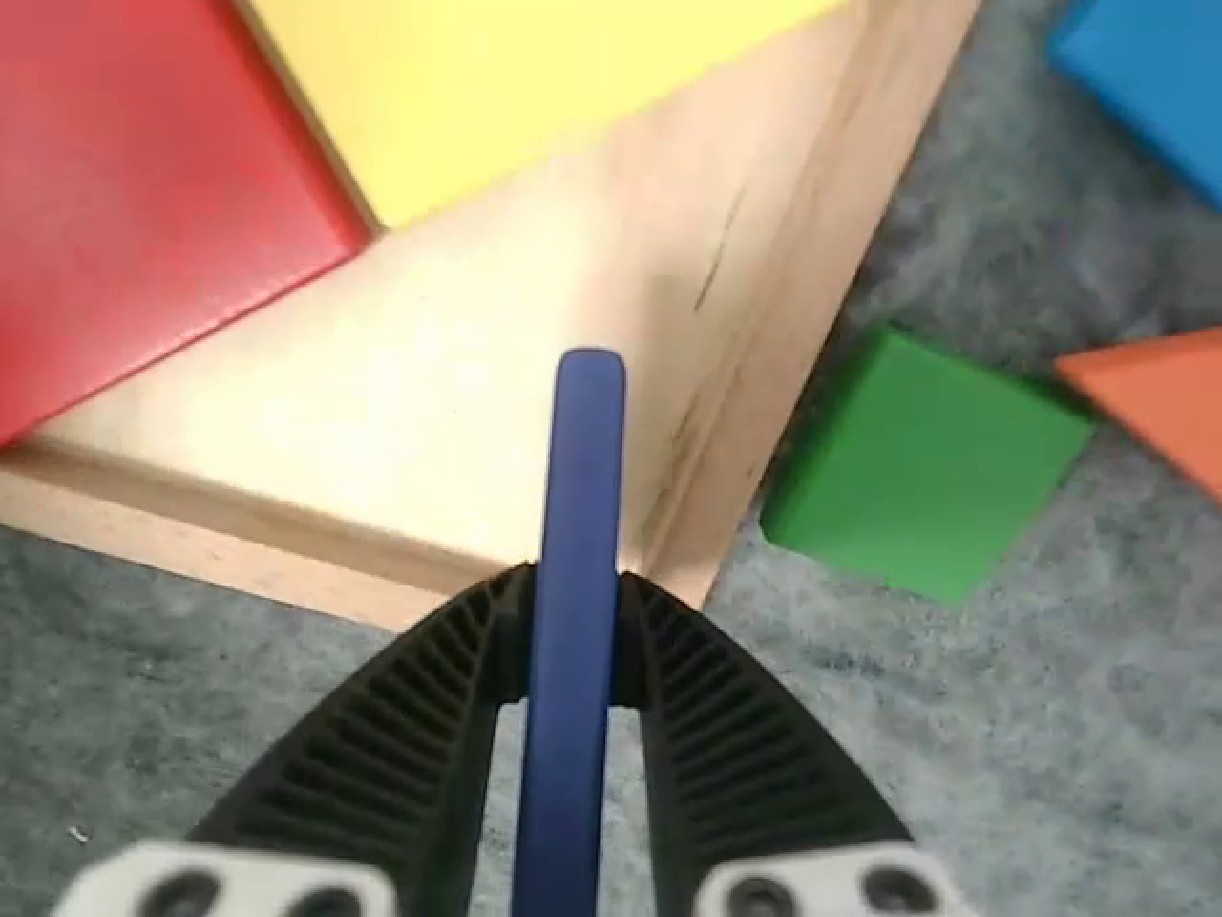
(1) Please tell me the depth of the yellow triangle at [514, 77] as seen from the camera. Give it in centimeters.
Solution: The camera is 10.5 cm from the yellow triangle at [514, 77].
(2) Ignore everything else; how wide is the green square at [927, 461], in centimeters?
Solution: 3.6 cm or so.
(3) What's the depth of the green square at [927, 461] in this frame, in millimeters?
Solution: Maybe 126 mm.
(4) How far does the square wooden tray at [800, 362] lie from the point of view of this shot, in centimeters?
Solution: Depth: 12.0 cm.
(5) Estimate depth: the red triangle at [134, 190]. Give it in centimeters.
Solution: It's 11.4 cm away.
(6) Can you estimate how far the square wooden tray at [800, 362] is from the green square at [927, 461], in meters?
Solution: Estimated: 0.024 m.
